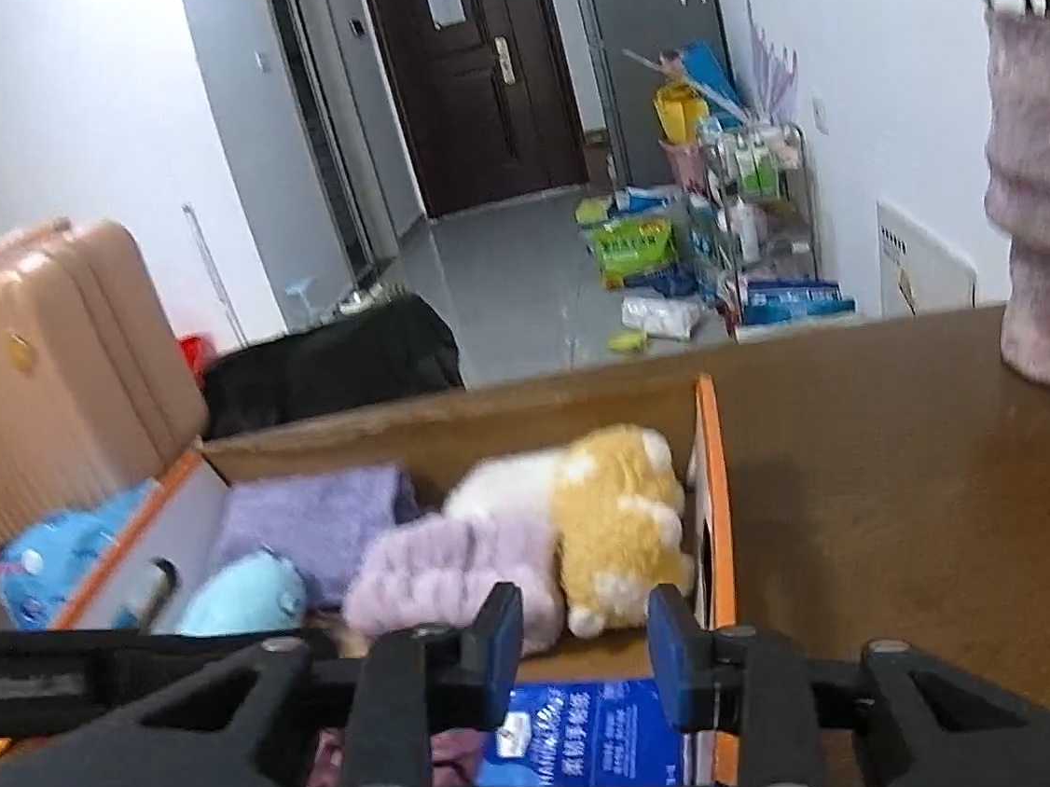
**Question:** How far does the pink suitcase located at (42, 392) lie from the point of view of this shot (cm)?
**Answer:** The depth is 38.9 cm.

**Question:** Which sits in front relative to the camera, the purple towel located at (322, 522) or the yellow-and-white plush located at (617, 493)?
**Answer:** The closer one is the yellow-and-white plush.

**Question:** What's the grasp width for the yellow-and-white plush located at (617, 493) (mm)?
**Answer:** 53 mm or so.

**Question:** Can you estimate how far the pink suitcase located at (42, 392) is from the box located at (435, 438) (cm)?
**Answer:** Somewhere around 31.5 cm.

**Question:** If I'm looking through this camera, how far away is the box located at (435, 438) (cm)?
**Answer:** Depth: 37.4 cm.

